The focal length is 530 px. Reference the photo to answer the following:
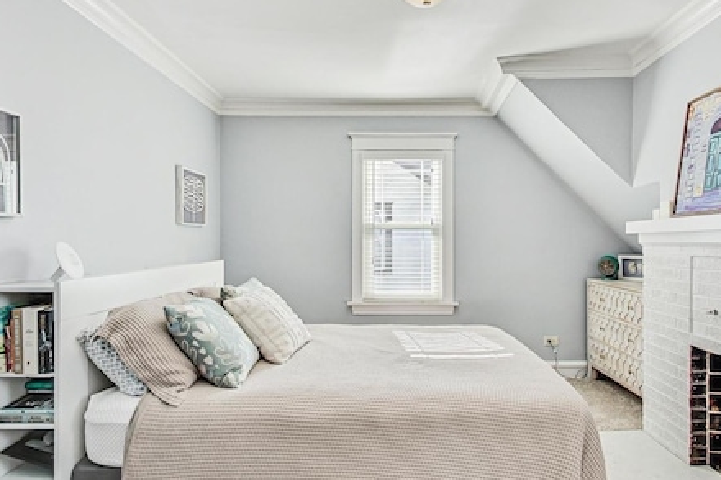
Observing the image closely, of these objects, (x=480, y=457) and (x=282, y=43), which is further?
(x=282, y=43)

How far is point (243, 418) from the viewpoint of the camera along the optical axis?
1894 millimetres

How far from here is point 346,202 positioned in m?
4.67

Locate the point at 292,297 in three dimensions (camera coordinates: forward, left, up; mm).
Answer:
(4702, 594, -516)

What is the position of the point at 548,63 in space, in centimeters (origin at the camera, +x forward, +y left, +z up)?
(355, -127, 119)

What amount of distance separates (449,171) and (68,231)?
118 inches

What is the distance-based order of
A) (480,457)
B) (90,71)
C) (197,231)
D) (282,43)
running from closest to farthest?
(480,457) → (90,71) → (282,43) → (197,231)

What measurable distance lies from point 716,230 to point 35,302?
3.01 m

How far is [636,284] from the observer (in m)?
3.94

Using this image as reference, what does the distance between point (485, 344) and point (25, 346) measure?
2015mm

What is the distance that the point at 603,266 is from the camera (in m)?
4.34

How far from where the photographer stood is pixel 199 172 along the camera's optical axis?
4180 millimetres

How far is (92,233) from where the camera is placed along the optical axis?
9.06 feet

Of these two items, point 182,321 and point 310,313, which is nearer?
point 182,321

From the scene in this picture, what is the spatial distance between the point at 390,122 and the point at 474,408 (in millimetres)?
3231

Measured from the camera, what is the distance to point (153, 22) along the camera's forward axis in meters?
3.03

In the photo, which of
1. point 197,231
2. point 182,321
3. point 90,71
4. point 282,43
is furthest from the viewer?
point 197,231

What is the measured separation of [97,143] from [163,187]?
0.79 metres

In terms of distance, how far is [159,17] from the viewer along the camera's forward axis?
2.96 m

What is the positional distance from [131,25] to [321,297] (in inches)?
99.5

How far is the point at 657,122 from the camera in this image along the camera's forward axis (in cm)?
330

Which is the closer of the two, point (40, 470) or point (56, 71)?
point (40, 470)

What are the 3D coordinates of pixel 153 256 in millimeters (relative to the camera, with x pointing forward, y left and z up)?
(3447, 1313, -111)
